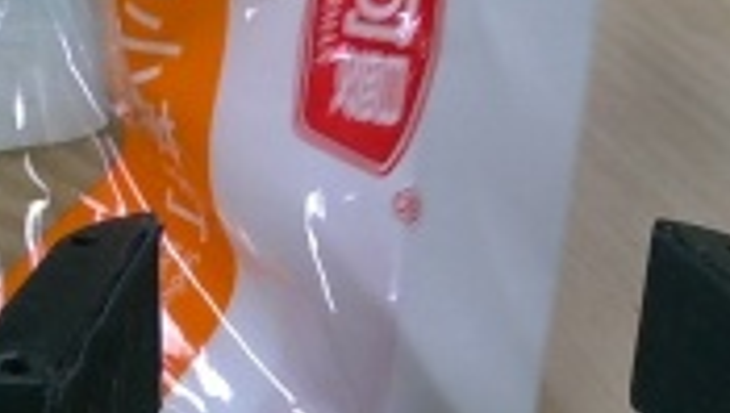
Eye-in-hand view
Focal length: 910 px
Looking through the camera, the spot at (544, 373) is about 15.1 cm away.
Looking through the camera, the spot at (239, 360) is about 15.4 cm away.
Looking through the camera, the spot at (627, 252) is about 15.9 cm away.
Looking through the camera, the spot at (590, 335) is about 15.3 cm away.
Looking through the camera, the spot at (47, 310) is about 8.0 cm away.
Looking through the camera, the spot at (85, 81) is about 18.4 cm away.
